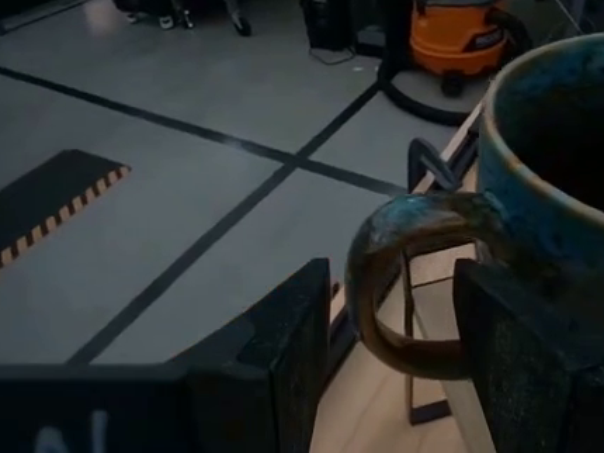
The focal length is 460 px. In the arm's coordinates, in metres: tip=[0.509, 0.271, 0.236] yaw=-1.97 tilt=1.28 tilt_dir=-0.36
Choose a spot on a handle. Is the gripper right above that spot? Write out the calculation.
Handle: pixel (434, 218)
Where the gripper would land: (400, 283)
Offset right in the image: about 0.009 m
Offset up in the image: about 0.004 m
Image right, in the arm's axes = (cos(yaw), sin(yaw)) = (cos(-1.97), sin(-1.97)) = (-0.389, -0.921)
Image up, in the arm's axes = (-sin(yaw), cos(yaw)) = (0.921, -0.389)
Move = offset right * image right + offset up * image up = 0.009 * (-0.389, -0.921) + 0.004 * (0.921, -0.389) = (0.000, -0.010) m
Target = tip + move = (0.509, 0.271) + (0.000, -0.010) = (0.509, 0.261) m
Length of the move = sqrt(0.000^2 + (-0.010)^2) = 0.010 m
Lined up (within 0.02 m)? 0.010 < 0.02, so yes
